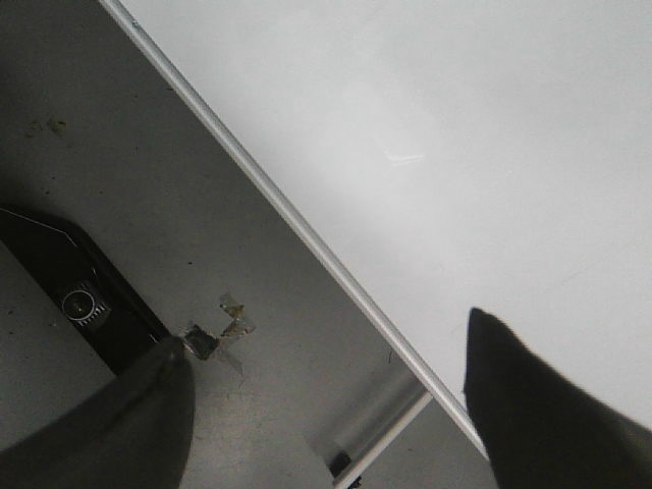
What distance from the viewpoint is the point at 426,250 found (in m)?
0.36

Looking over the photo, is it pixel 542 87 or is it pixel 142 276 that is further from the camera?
pixel 142 276

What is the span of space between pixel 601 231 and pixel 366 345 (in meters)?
0.86

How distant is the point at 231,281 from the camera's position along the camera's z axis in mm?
1068

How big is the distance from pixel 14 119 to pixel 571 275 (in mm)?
1088

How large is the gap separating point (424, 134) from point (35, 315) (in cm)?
66.9

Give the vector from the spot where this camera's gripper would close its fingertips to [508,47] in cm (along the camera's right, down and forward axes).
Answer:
(9.7, -13.2, 15.5)

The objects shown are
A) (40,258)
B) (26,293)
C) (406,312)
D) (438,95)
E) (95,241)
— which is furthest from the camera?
(95,241)

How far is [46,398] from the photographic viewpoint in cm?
64.1

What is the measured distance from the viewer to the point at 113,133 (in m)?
1.06

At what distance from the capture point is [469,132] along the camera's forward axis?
0.31m

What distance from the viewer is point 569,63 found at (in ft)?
0.85

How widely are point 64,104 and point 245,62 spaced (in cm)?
84.1

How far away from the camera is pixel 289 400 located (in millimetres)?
1064

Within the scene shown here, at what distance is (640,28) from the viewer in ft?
0.78

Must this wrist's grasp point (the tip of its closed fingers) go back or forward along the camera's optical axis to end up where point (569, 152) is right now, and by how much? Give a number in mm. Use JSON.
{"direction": "forward", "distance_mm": 163}

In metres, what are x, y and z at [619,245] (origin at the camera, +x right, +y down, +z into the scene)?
(0.169, 0.007, 0.288)

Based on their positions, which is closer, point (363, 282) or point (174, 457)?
point (174, 457)

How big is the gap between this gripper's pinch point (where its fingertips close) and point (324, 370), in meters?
1.01

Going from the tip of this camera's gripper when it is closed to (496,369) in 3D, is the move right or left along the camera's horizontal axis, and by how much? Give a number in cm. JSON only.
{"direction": "right", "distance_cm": 3.0}

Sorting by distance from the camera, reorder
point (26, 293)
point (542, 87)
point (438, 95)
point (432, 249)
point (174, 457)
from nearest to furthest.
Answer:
1. point (174, 457)
2. point (542, 87)
3. point (438, 95)
4. point (432, 249)
5. point (26, 293)

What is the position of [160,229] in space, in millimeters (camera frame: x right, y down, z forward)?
(-341, -7, 1055)

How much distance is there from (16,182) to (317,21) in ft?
3.01

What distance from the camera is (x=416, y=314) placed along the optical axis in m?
0.40

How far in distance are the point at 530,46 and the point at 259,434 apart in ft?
3.16

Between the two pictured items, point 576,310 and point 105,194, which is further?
point 105,194

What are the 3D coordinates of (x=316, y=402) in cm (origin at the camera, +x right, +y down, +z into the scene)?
(-1.4, 36.4, 107.6)
